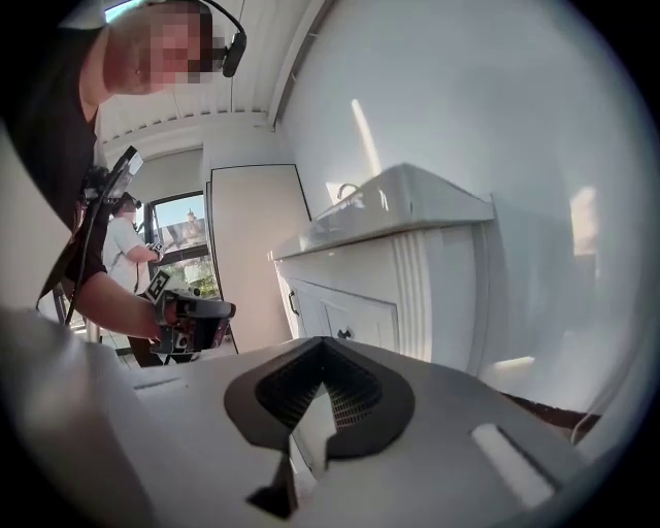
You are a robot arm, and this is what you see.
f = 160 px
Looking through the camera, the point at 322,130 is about 100.5 centimeters away.
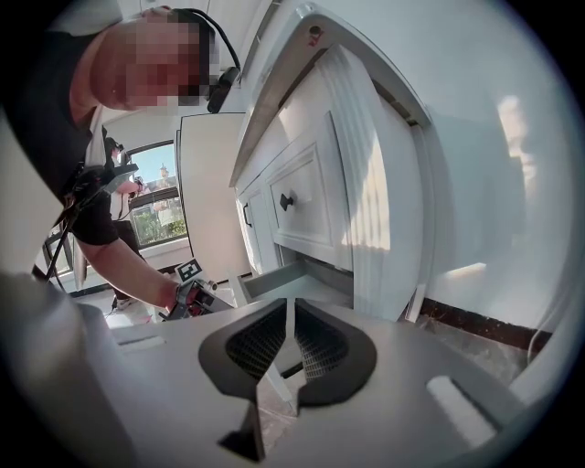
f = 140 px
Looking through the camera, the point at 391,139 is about 11.8 centimeters away.
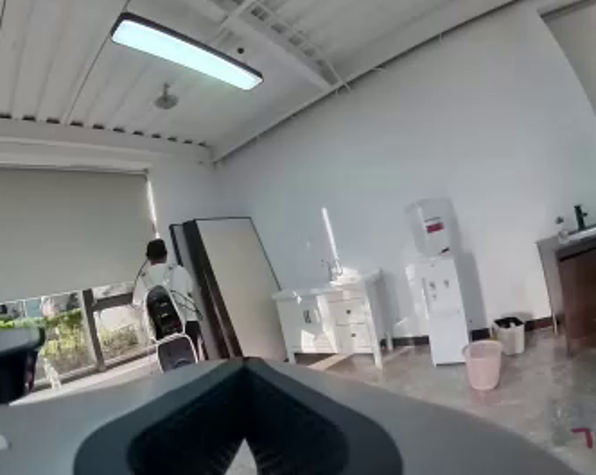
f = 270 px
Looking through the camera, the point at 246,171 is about 359.0 centimeters away.
